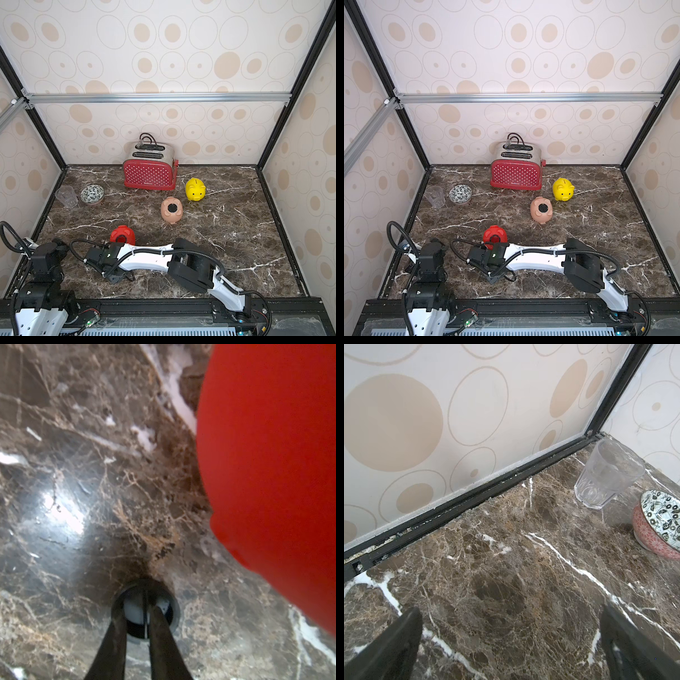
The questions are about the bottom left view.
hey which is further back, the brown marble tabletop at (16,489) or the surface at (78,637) the surface at (78,637)
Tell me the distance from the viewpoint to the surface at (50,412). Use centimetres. 7.4cm
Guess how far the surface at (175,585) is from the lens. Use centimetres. 10.5cm
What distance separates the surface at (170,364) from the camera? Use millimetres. 81mm
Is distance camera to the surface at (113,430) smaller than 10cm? yes
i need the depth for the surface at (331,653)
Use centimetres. 13.8cm
